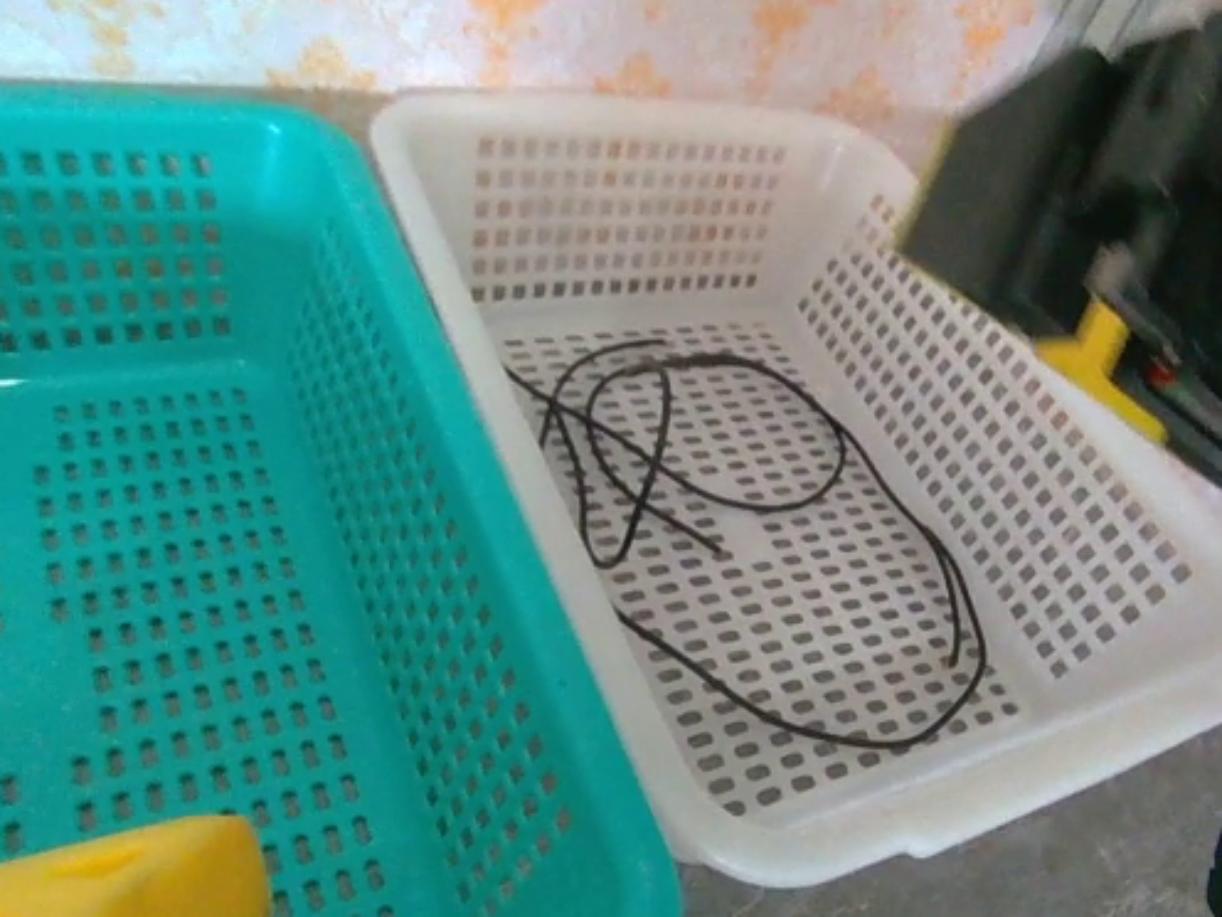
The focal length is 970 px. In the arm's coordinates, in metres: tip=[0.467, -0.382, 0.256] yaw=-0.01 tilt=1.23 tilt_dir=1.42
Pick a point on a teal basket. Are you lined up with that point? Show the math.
Teal basket: at (92, 528)
Going straight down, the gripper lands: below the picture
Gap right in the picture: about -0.160 m
Gap up in the picture: about 0.189 m
Picture right, in the arm's axes = (cos(yaw), sin(yaw)) = (cos(-0.01), sin(-0.01)) = (1.000, -0.010)
Picture up, in the arm's axes = (-sin(yaw), cos(yaw)) = (0.010, 1.000)
Move = gap right * picture right + gap up * picture up = -0.160 * (1.000, -0.010) + 0.189 * (0.010, 1.000) = (-0.158, 0.191) m
Goal = tip + move = (0.467, -0.382) + (-0.158, 0.191) = (0.309, -0.191) m
Length of the move = sqrt((-0.158)^2 + 0.191^2) = 0.248 m
Lined up (within 0.02 m)? 0.248 >= 0.02, so no
